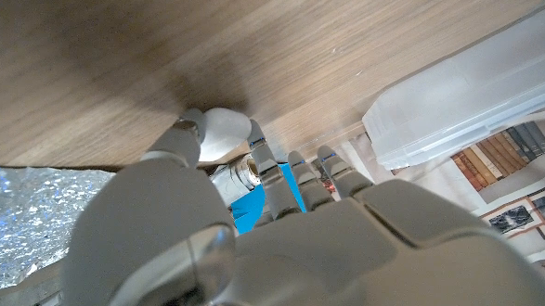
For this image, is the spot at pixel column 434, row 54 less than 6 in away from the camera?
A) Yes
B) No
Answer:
B
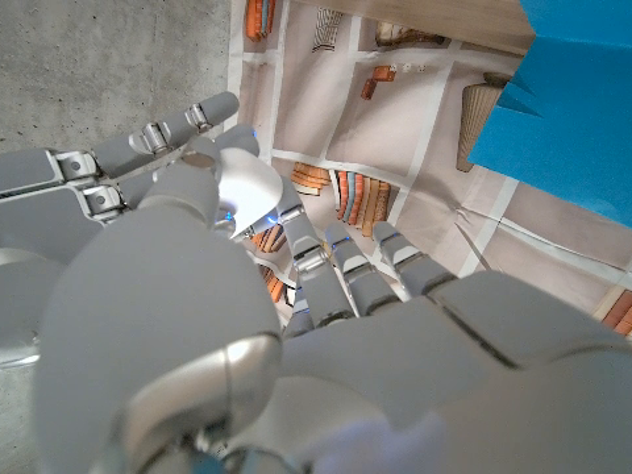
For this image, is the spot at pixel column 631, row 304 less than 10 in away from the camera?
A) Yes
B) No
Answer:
B
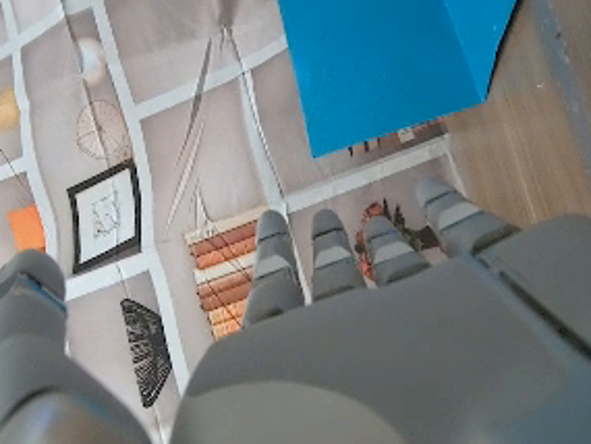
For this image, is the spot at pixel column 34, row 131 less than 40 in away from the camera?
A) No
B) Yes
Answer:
B
